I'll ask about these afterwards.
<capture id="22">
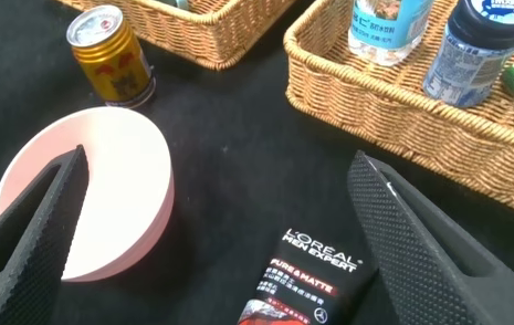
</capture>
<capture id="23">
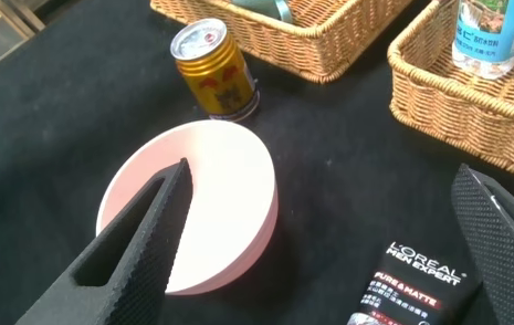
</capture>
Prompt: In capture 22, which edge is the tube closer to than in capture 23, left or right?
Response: left

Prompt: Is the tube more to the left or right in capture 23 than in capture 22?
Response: right

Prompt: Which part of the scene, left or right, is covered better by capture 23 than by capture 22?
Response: left

